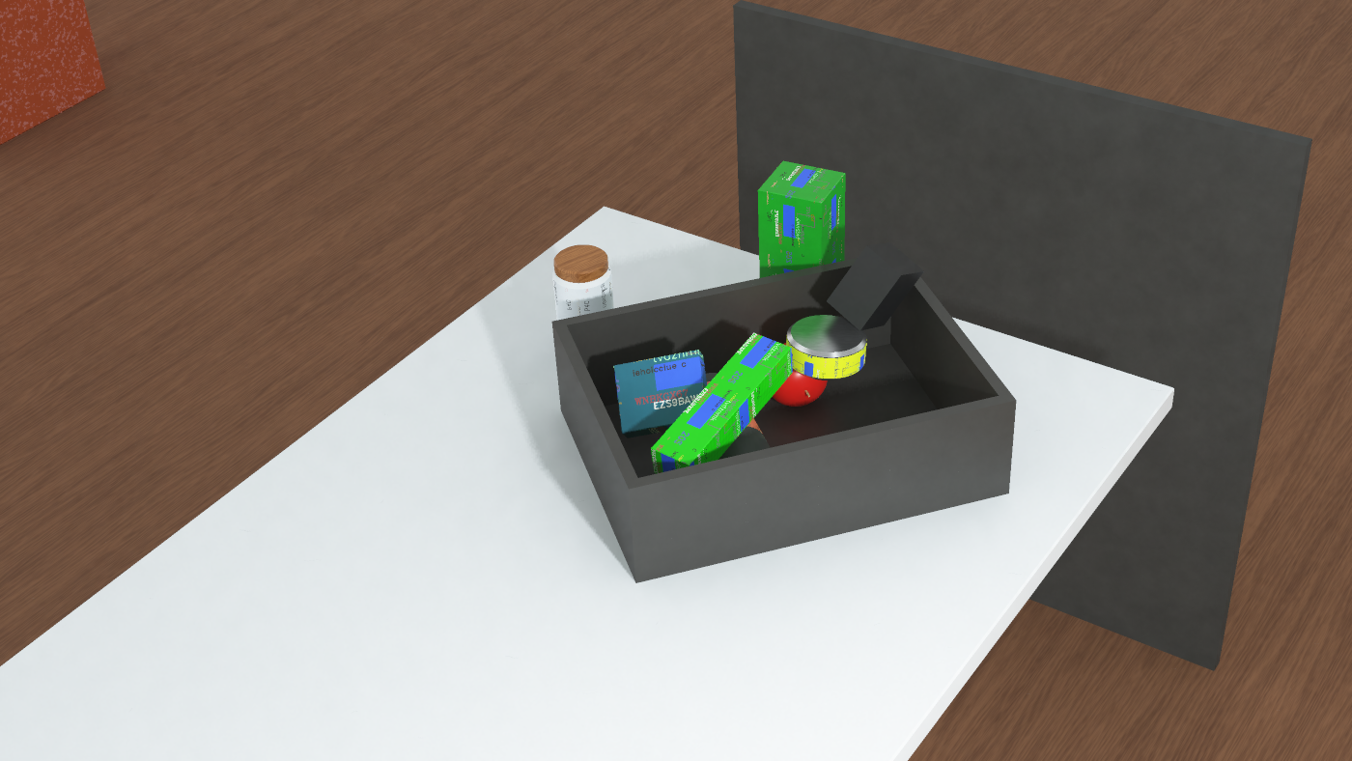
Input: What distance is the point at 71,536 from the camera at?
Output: Approximately 10.0 ft.
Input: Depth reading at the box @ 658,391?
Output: Approximately 6.3 ft.
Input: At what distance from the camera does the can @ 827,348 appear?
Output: Approximately 6.4 ft.
